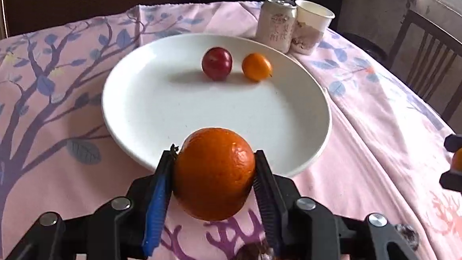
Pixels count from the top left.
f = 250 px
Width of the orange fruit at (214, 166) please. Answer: 3.5 cm.
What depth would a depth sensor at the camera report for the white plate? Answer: 28.6 cm.
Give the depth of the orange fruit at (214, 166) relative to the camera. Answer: 10.1 cm.
